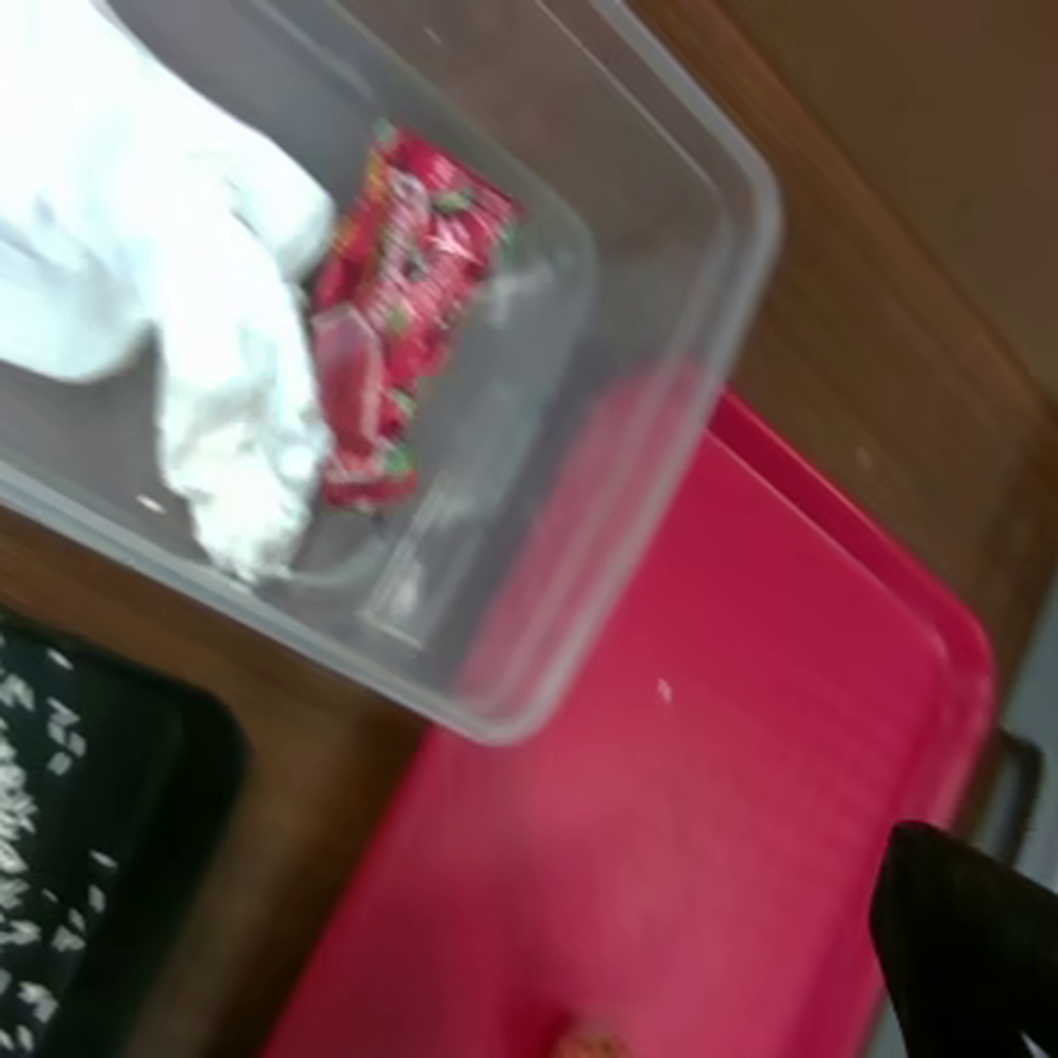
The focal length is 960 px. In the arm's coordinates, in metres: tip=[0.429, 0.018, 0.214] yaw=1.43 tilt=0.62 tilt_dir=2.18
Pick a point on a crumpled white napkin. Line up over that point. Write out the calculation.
Crumpled white napkin: pixel (110, 207)
Spot straight below the gripper: (76, 604)
Error right in the picture ≈ 0.004 m
Error up in the picture ≈ 0.113 m
Picture right, in the arm's axes = (cos(yaw), sin(yaw)) = (cos(1.43), sin(1.43)) = (0.140, 0.990)
Picture up, in the arm's axes = (-sin(yaw), cos(yaw)) = (-0.990, 0.140)
Move = error right · picture right + error up · picture up = 0.004 · (0.140, 0.990) + 0.113 · (-0.990, 0.140) = (-0.111, 0.020) m
Target = tip + move = (0.429, 0.018) + (-0.111, 0.020) = (0.318, 0.038) m
Distance to move = √((-0.111)² + 0.020²) = 0.113 m
Lined up already (within 0.02 m)? 0.113 ≥ 0.02, so no
